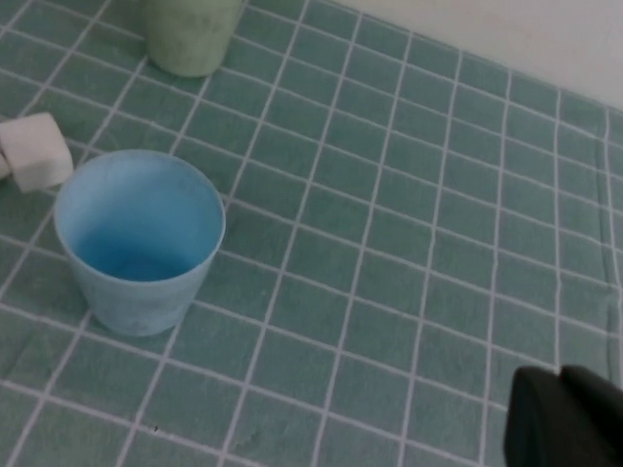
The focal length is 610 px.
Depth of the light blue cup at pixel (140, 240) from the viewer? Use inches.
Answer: 14.1
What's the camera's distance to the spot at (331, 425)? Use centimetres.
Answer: 35.4
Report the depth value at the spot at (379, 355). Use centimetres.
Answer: 38.7
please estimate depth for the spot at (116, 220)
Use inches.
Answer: 13.4
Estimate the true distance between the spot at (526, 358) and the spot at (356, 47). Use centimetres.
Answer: 30.4
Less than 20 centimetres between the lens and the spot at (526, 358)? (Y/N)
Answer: N
